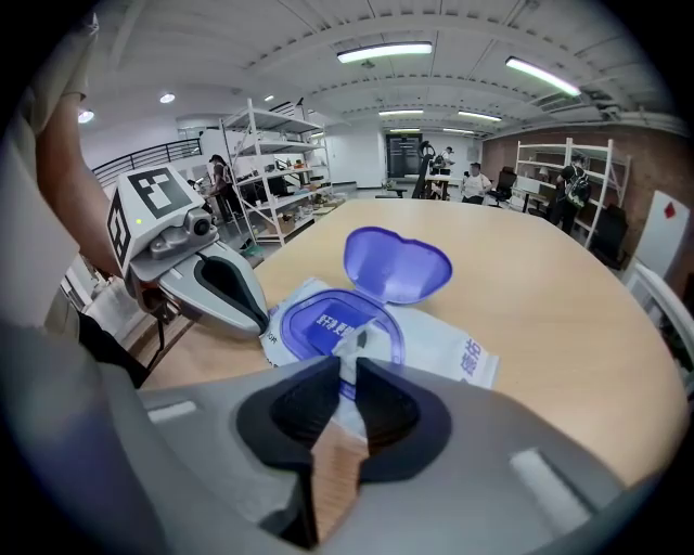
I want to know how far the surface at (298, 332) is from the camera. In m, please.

Its depth is about 0.121 m.

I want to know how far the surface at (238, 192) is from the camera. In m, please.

Its depth is about 1.950 m.

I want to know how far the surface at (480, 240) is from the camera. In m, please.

Its depth is about 0.315 m.

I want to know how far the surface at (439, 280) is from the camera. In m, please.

Its depth is about 0.142 m.

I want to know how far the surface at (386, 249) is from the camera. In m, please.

Its depth is about 0.172 m.

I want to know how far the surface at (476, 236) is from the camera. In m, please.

Its depth is about 0.330 m.

